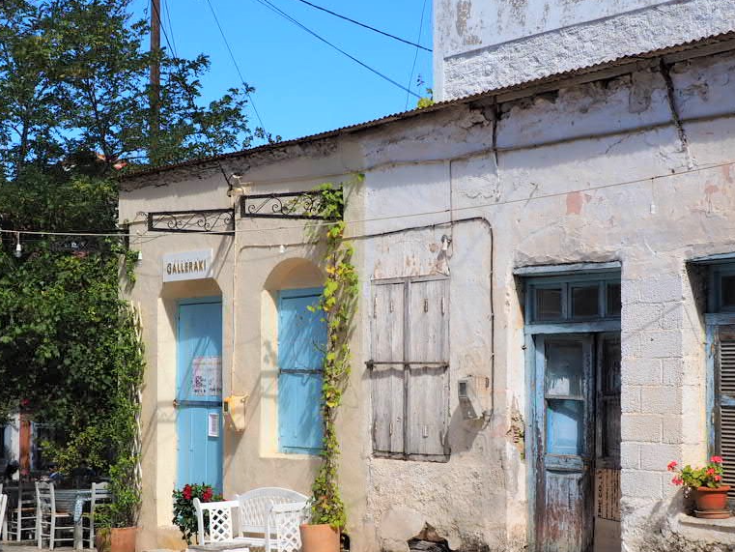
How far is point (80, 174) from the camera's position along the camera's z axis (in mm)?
17987

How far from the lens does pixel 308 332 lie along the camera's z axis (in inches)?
475

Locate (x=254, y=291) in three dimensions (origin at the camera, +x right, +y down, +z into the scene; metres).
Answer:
(-1.14, 0.16, 12.39)

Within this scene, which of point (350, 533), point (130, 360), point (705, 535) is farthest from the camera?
point (130, 360)

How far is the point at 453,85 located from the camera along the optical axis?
14028 mm

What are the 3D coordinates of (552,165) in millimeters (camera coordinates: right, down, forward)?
(1482, -878, 9855)

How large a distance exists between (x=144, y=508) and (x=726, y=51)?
26.4 feet

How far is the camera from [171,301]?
44.9ft

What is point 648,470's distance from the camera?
9.09m

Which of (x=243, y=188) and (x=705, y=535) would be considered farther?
(x=243, y=188)

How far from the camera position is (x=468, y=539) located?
403 inches

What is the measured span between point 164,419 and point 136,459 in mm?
633

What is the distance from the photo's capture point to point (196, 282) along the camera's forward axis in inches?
521

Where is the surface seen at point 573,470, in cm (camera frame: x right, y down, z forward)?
(168, 158, 995)

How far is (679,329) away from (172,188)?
640 cm

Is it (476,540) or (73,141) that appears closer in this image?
(476,540)

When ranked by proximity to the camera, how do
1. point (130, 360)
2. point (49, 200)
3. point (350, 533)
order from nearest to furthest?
1. point (350, 533)
2. point (130, 360)
3. point (49, 200)

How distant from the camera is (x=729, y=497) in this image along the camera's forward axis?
8858 mm

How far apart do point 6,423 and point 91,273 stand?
4479 mm

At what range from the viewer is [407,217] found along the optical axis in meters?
11.0

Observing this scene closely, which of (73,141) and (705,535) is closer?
(705,535)

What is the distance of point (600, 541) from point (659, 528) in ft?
2.78

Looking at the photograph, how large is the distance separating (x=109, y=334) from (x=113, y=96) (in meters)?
5.68
